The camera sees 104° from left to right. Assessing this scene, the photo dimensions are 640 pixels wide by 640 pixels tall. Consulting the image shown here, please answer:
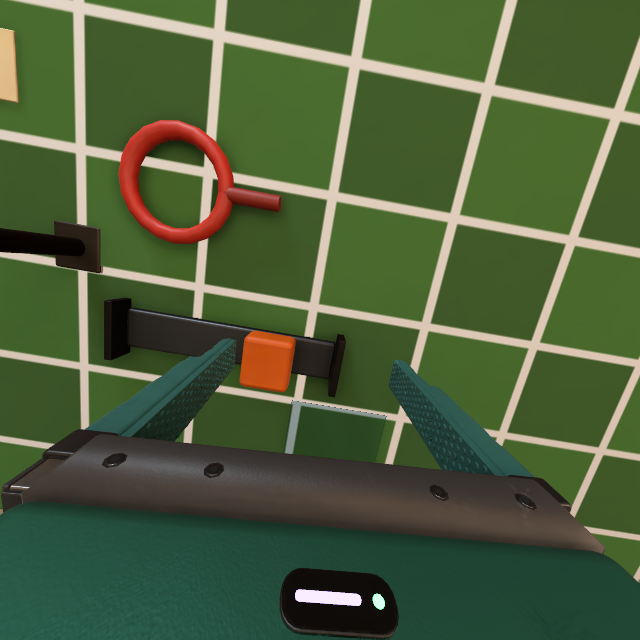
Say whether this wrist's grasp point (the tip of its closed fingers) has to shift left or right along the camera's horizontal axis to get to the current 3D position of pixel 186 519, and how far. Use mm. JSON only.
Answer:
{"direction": "left", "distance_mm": 22}

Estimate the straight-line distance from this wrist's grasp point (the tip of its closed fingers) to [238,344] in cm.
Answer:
12.1

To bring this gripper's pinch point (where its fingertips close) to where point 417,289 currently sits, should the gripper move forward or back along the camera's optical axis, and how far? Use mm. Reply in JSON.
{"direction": "forward", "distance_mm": 75}

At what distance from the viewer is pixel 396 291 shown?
28.1 cm

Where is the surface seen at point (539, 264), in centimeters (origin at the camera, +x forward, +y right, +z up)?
(27.4, 24.2, 6.1)

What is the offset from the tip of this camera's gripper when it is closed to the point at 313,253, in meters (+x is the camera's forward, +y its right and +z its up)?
(0.068, -0.003, 0.109)

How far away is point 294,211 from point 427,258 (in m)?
0.153

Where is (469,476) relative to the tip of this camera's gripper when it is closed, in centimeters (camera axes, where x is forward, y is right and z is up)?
(-13.2, 4.8, -1.0)

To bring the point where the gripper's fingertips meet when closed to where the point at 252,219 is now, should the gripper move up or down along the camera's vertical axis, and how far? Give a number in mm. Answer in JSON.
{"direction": "up", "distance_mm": 144}

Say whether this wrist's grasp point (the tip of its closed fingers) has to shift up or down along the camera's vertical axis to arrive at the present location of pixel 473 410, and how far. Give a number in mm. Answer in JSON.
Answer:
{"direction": "down", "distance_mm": 77}

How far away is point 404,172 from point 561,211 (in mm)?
172

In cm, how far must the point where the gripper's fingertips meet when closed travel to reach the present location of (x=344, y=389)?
11.7

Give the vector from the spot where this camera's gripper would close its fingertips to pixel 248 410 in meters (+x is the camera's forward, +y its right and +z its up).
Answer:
(0.107, -0.085, -0.078)

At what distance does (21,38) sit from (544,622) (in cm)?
49.3

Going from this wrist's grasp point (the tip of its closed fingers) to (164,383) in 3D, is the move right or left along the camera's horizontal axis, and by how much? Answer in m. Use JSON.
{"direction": "left", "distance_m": 0.070}

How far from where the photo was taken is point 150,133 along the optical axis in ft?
0.781

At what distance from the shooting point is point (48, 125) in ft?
0.824

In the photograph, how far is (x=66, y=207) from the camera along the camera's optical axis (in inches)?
10.49

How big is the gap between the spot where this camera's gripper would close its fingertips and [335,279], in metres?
0.112

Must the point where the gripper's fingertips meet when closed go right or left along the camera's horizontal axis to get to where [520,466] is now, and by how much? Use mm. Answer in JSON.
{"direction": "right", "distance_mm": 82}
